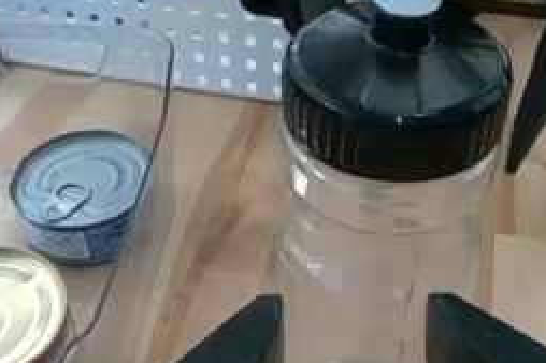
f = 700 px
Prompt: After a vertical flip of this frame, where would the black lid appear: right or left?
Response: right

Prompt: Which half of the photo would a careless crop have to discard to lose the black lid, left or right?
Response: right

